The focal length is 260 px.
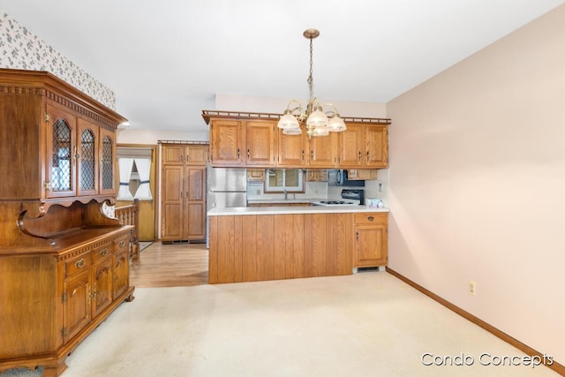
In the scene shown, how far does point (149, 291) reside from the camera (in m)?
3.10

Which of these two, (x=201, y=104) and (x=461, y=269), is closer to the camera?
(x=461, y=269)

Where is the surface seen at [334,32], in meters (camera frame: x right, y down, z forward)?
(0.42, -1.26, 2.13)

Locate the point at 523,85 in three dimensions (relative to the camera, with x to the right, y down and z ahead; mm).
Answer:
(1857, -794, 2031)

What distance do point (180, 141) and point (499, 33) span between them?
17.5 ft

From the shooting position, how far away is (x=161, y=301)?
285 centimetres

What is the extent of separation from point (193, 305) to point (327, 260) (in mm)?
1784

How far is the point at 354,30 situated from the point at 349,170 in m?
2.33

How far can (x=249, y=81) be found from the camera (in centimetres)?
314

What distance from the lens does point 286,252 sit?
3.50 m

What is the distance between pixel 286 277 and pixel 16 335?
2.52 meters

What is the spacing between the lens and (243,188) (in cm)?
431

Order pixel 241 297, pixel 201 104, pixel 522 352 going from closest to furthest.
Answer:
1. pixel 522 352
2. pixel 241 297
3. pixel 201 104

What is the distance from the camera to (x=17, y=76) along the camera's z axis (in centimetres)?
166

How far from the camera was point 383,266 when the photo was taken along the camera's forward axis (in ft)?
12.6

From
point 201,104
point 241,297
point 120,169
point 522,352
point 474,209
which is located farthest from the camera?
point 120,169

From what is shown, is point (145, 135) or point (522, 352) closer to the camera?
point (522, 352)

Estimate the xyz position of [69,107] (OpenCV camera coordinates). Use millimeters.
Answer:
(-1621, -617, 2008)

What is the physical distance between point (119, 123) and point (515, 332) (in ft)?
13.4

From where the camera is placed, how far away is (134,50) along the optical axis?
7.98ft

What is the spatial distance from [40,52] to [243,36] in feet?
5.76

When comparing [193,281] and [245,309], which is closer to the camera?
[245,309]

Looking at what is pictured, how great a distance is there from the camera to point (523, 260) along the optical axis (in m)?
2.03
